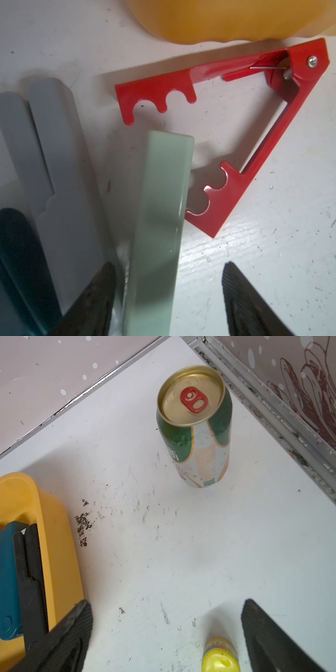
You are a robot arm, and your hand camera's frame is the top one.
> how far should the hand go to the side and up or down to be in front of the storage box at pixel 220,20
1.1 inches to the right and 4.2 inches up
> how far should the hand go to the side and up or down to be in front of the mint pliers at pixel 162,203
0.1 inches to the left and 0.9 inches up
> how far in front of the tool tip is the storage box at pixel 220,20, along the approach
approximately 2.2 inches
